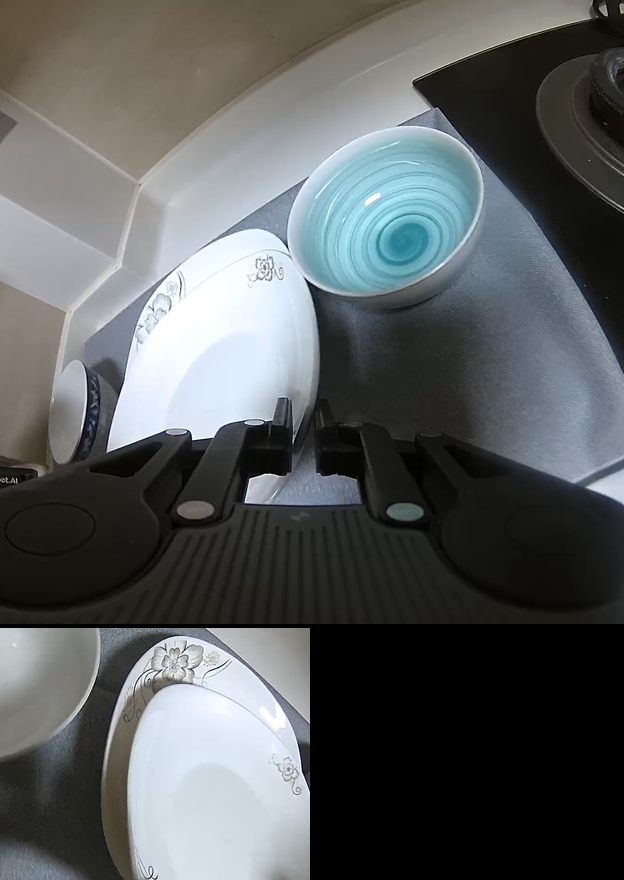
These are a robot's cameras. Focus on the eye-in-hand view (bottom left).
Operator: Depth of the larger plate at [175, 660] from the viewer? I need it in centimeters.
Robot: 24 cm
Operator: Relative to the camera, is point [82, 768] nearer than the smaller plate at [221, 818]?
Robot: yep
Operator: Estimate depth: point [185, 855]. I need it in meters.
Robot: 0.21 m
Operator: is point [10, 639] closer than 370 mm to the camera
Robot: yep
